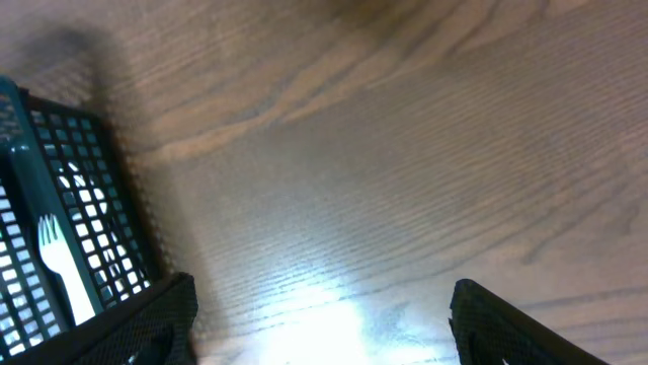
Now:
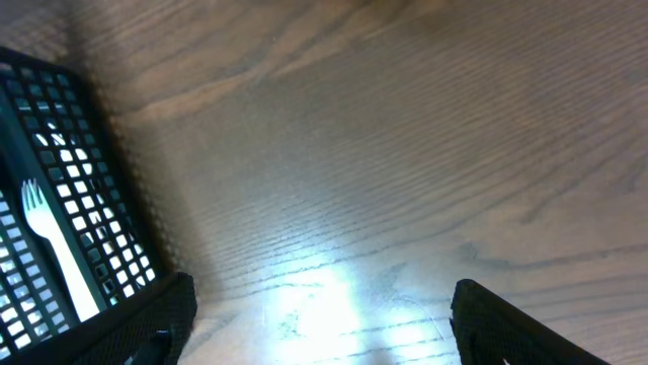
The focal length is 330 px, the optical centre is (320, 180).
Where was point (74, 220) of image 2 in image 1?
[90, 258]
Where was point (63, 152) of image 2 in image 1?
[82, 193]
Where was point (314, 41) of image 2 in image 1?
[321, 89]
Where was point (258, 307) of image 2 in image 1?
[263, 345]
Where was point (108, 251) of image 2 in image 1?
[120, 289]
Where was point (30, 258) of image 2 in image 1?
[42, 292]
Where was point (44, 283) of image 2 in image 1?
[52, 318]
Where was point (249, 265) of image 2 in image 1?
[255, 302]
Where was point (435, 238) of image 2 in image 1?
[438, 277]
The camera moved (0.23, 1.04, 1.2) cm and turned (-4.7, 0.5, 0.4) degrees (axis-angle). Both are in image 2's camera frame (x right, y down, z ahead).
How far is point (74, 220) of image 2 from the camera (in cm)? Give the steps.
Match in image 1: (90, 258)
Lens distortion: small
Without the rotation = (90, 258) rotated by (4.7, -0.5, -0.4) degrees = (90, 232)
Disparity in x = 90 - 74 = 16 px
Pixels from centre = 90 - 320 = -230 px
Depth = (focal length * move right - pixels from centre * move ahead) / disparity = (330 * 0.23 - (-230) * 1.2) / 16 = (75.9 - (-276)) / 16 = 351.9 / 16 = 22.0 cm
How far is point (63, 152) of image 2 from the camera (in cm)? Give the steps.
Match in image 1: (82, 193)
Lens distortion: small
Without the rotation = (82, 193) rotated by (4.7, -0.5, -0.4) degrees = (78, 168)
Disparity in y = 168 - 152 = 16 px
Pixels from centre = 168 - 180 = -12 px
Depth = (focal length * move down - pixels from centre * move ahead) / disparity = (330 * 1.04 - (-12) * 1.2) / 16 = (343.2 - (-14.4)) / 16 = 357.6 / 16 = 22.4 cm
